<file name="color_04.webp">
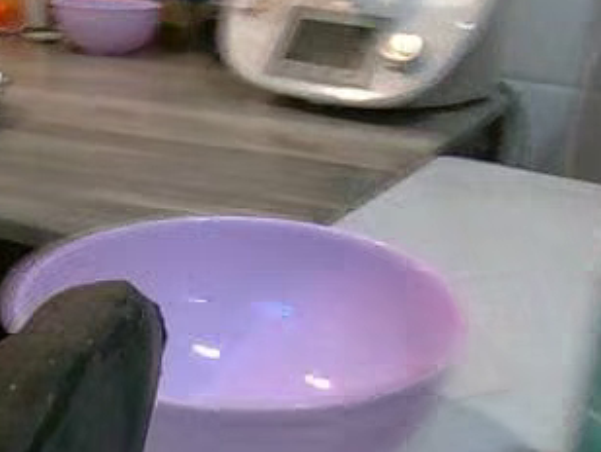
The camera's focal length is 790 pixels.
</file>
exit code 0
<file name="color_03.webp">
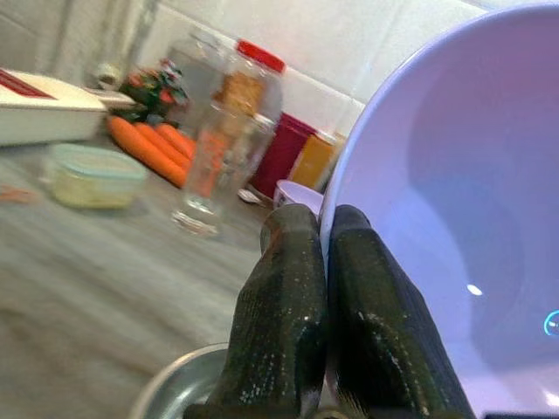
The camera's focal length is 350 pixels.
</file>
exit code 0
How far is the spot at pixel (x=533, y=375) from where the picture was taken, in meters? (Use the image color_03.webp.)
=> 0.130
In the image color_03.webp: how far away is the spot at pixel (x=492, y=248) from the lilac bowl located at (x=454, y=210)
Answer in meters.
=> 0.022
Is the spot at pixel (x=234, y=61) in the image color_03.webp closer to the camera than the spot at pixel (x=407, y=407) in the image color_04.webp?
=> no
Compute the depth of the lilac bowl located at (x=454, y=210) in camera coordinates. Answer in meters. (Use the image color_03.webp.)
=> 0.128
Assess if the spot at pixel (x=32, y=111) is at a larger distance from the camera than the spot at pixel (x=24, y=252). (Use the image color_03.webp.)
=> yes
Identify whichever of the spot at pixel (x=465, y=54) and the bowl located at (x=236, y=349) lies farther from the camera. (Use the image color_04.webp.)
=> spot at pixel (x=465, y=54)
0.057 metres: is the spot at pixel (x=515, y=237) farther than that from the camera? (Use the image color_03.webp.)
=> yes
